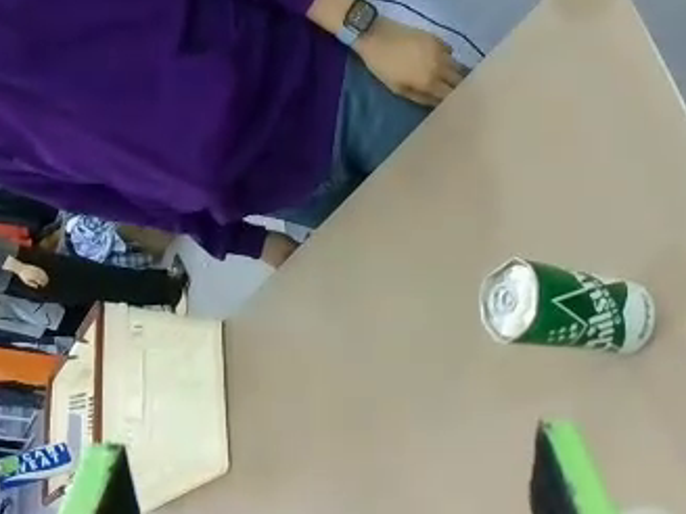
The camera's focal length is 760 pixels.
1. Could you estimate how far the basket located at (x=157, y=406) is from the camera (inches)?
41.5 in
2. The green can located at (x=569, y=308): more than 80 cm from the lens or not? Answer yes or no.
No
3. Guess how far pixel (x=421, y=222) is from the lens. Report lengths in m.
0.792 m
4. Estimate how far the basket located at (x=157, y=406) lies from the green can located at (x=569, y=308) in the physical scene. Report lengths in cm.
75.0 cm
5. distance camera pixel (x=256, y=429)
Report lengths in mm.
1043 mm
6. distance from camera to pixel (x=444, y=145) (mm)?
778 mm
